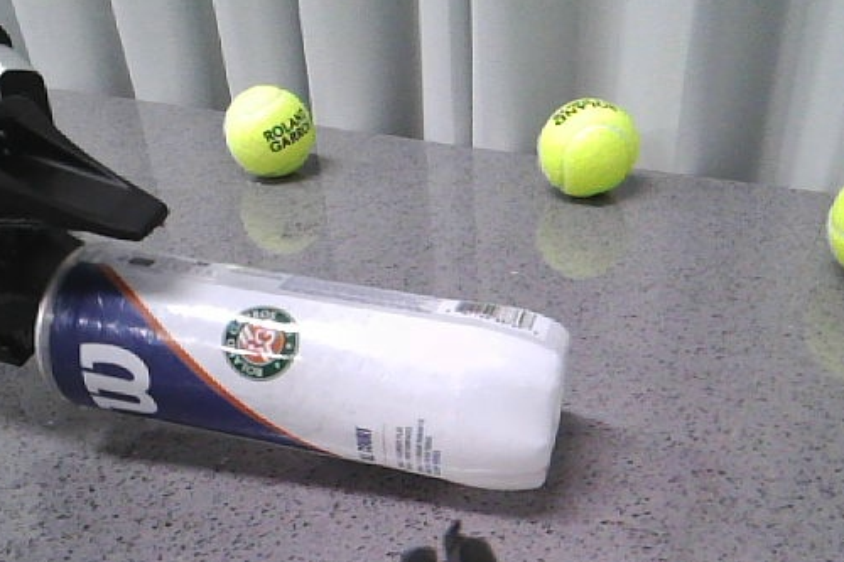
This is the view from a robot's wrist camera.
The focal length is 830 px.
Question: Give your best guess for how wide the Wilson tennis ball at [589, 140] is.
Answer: approx. 6.9 cm

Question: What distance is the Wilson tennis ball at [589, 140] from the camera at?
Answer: approx. 56.3 cm

